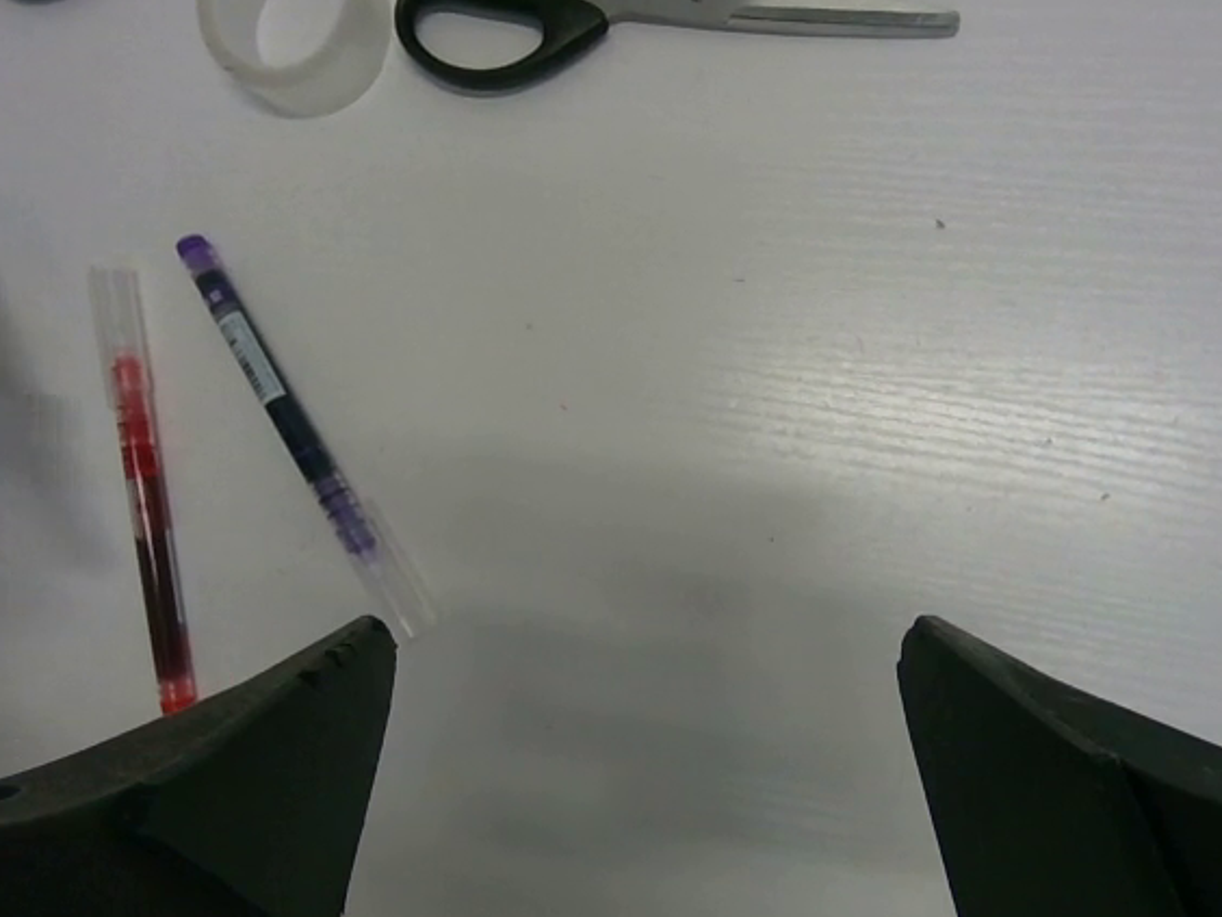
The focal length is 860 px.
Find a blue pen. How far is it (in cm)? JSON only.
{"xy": [382, 573], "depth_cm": 25.6}
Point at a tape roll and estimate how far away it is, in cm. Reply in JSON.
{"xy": [321, 85], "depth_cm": 25.4}
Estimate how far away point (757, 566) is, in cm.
23.9
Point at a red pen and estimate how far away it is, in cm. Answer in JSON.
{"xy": [113, 287], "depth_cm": 26.6}
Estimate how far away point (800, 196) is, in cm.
23.5
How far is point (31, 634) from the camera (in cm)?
27.4
